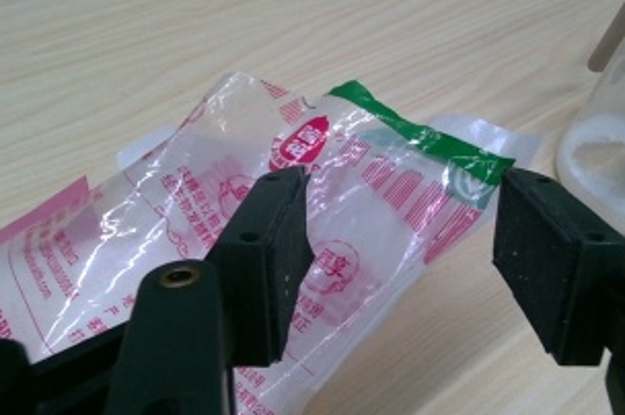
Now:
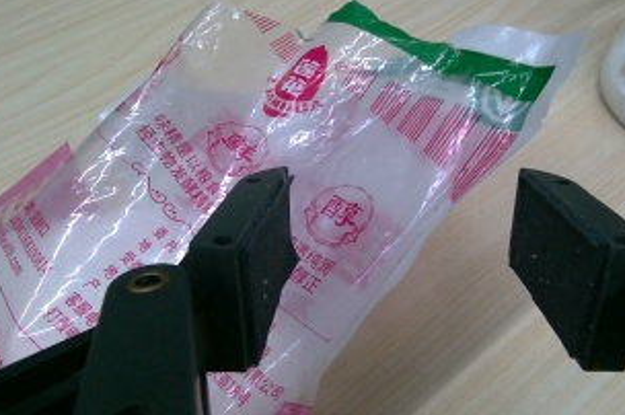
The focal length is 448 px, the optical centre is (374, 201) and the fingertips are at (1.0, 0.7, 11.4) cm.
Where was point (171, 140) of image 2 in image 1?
[189, 189]
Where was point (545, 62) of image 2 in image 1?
[508, 154]
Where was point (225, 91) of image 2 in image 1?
[237, 147]
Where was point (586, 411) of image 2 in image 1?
out of view
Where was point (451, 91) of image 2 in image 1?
[430, 168]
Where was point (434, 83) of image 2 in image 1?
[417, 159]
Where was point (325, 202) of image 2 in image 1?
[318, 254]
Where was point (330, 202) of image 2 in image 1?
[322, 254]
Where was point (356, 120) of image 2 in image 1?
[349, 184]
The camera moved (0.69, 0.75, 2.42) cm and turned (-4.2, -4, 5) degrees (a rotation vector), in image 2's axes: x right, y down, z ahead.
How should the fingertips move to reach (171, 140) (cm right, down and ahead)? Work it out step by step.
Same point in image 1: (189, 189)
Lens distortion: small
Without the rotation = (189, 189) rotated by (4.2, 4, -5) degrees = (222, 171)
Disparity in x = 222 - 171 = 51 px
Pixels from centre = 222 - 374 = -152 px
Depth = (focal length * move right - pixels from centre * move ahead) / disparity = (448 * 0.69 - (-152) * 2.42) / 51 = (309.12 - (-367.84)) / 51 = 676.96 / 51 = 13.3 cm
Right of the camera = (x - centre x) * depth / focal length = (171 - 374) * 13.3 / 448 = -6.0 cm
Down from the camera = (y - centre y) * depth / focal length = (140 - 201) * 13.3 / 448 = -1.8 cm
From the fingertips = (right, down, depth) - fingertips = (-6.0, -1.8, 13.3) - (1.0, 0.7, 11.4) = (-7.0, -2.5, 1.9) cm
Would closing now pinch that exact spot? no
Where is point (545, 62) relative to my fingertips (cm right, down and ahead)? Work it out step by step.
Same point in image 1: (508, 154)
Lens distortion: small
Without the rotation = (508, 154) rotated by (4.2, 4, -5) degrees = (538, 106)
Disparity in y = 106 - 62 = 44 px
Pixels from centre = 106 - 201 = -95 px
Depth = (focal length * move down - pixels from centre * move ahead) / disparity = (448 * 0.75 - (-95) * 2.42) / 44 = (336 - (-229.9)) / 44 = 565.9 / 44 = 12.9 cm
Right of the camera = (x - centre x) * depth / focal length = (545 - 374) * 12.9 / 448 = 4.9 cm
Down from the camera = (y - centre y) * depth / focal length = (62 - 201) * 12.9 / 448 = -4.0 cm
From the fingertips = (right, down, depth) - fingertips = (4.9, -4.0, 12.9) - (1.0, 0.7, 11.4) = (3.9, -4.7, 1.5) cm
Would closing now pinch that exact spot? no
